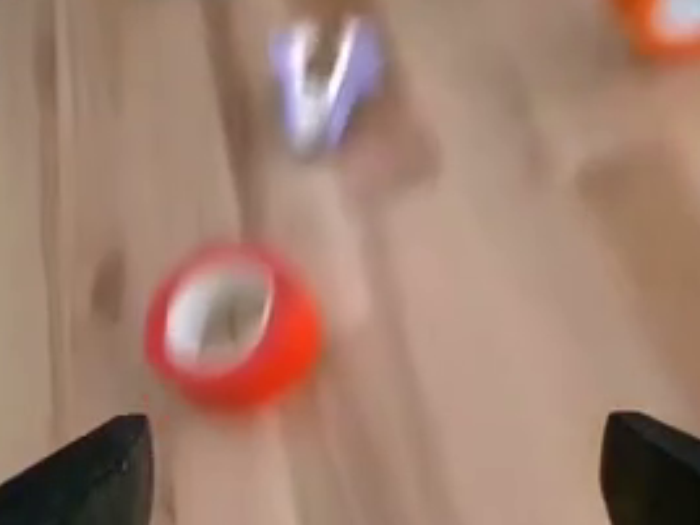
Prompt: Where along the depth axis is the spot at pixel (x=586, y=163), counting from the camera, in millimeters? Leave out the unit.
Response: 331

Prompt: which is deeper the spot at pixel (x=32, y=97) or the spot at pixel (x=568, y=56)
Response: spot at pixel (x=32, y=97)

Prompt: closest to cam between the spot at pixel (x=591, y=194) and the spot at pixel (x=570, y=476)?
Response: spot at pixel (x=570, y=476)

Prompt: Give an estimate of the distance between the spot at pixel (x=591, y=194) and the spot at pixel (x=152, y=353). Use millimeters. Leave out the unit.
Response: 176

